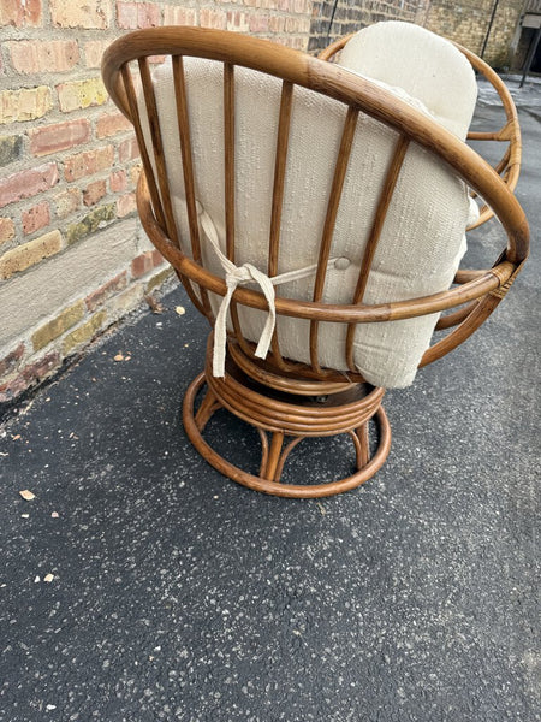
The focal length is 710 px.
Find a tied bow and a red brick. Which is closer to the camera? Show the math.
Tied bow: pixel (241, 279), depth ≈ 125.9 cm
Red brick: pixel (43, 55), depth ≈ 154.3 cm
Compare the depths: 125.9 < 154.3
Answer: tied bow
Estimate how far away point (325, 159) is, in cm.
110.1
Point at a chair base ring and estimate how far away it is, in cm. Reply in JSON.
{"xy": [279, 435], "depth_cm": 158.8}
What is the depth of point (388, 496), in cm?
168.1
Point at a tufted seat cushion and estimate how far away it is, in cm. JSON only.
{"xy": [309, 182], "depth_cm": 113.3}
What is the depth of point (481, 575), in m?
1.524
